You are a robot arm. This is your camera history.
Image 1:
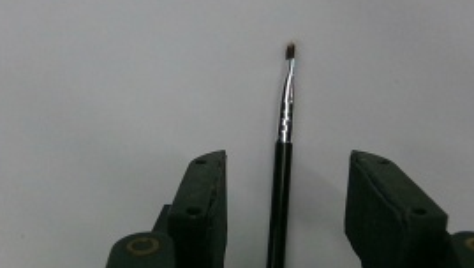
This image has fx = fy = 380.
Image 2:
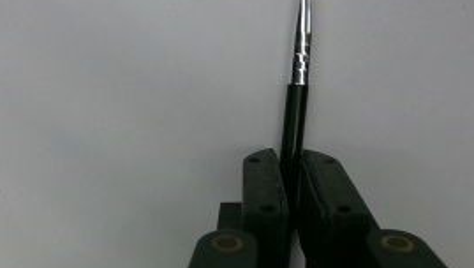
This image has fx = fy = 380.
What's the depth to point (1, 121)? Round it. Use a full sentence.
From the viewpoint of this photo, point (1, 121) is 11 centimeters away.
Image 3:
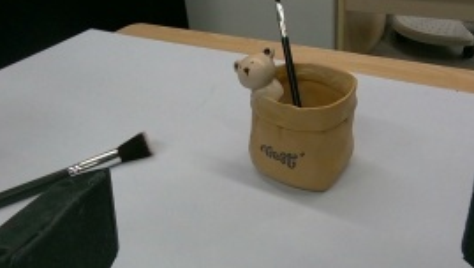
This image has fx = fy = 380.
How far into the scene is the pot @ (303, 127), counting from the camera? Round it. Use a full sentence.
The photo places the pot @ (303, 127) at a depth of 26 centimeters.
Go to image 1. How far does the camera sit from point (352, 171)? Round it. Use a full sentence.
Point (352, 171) has a depth from the camera of 9 centimeters.
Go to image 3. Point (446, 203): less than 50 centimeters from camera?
yes
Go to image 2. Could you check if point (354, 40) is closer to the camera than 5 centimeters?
no
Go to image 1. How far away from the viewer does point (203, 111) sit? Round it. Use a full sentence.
The distance from the camera to point (203, 111) is 14 centimeters.
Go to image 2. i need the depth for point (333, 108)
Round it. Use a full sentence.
The estimated depth of point (333, 108) from the camera is 11 centimeters.
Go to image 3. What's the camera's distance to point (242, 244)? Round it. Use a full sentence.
The depth at point (242, 244) is 26 centimeters.
